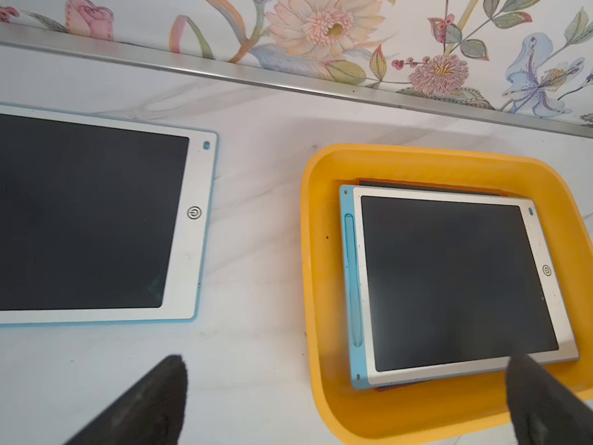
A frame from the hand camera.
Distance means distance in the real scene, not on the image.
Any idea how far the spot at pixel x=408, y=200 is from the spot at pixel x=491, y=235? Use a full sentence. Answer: A string stretched from the spot at pixel x=408, y=200 to the spot at pixel x=491, y=235 would measure 0.118 meters.
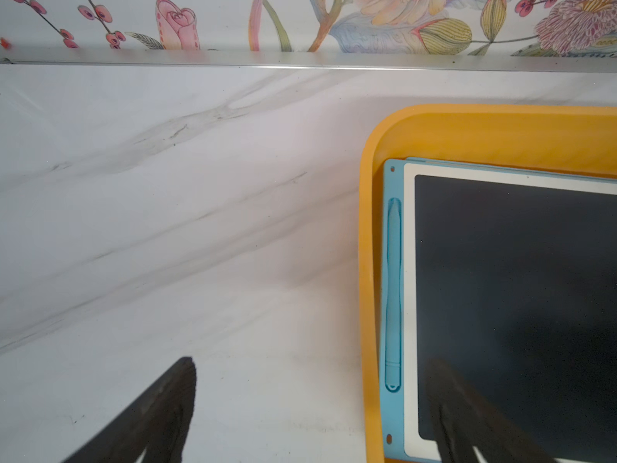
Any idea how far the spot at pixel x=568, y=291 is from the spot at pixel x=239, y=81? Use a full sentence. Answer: A string stretched from the spot at pixel x=568, y=291 to the spot at pixel x=239, y=81 would measure 0.338 meters.
